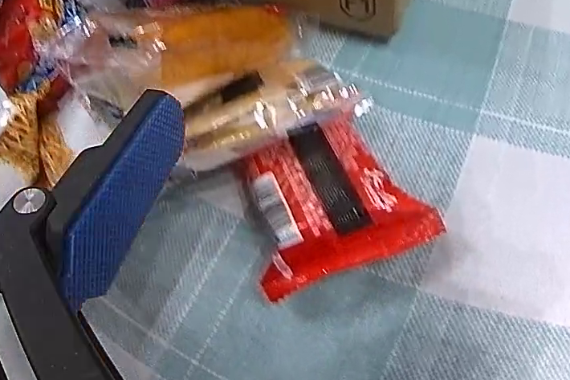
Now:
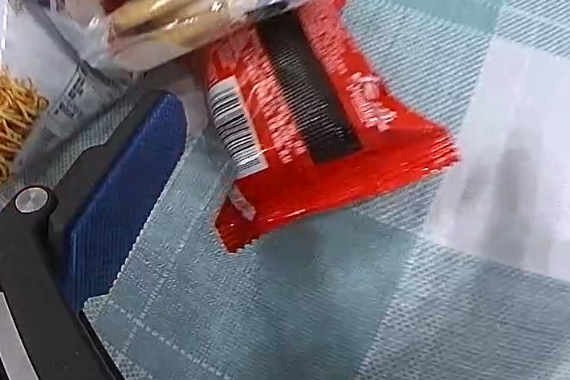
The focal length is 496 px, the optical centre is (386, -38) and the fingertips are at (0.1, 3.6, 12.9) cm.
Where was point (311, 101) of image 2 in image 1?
[333, 190]
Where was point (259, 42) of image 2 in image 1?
[290, 146]
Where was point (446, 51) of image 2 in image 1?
[435, 148]
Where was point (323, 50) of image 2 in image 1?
[340, 152]
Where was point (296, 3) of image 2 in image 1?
[323, 122]
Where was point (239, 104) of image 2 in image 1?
[278, 194]
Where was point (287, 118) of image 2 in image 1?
[315, 202]
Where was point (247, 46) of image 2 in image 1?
[281, 150]
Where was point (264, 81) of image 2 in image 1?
[296, 176]
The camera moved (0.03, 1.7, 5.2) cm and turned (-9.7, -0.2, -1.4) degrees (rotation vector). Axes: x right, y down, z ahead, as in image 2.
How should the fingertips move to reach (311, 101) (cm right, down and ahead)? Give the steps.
In image 1: (333, 190)
Lens distortion: too large to triangulate
Depth ≈ 14.4 cm
Right of the camera ≈ -2.3 cm
Down from the camera ≈ 4.2 cm
Offset = (right, down, depth) - fingertips = (-2.3, 4.2, 14.4) - (0.1, 3.6, 12.9) = (-2.4, 0.6, 1.5) cm
If I closed now, would that point be between the fingertips? maybe
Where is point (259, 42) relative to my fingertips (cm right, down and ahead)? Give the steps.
In image 1: (290, 146)
Lens distortion: too large to triangulate
Depth ≈ 15.8 cm
Right of the camera ≈ -4.2 cm
Down from the camera ≈ 2.6 cm
Offset = (right, down, depth) - fingertips = (-4.2, 2.6, 15.8) - (0.1, 3.6, 12.9) = (-4.3, -1.0, 2.9) cm
If I closed now, would that point be between the fingertips? no
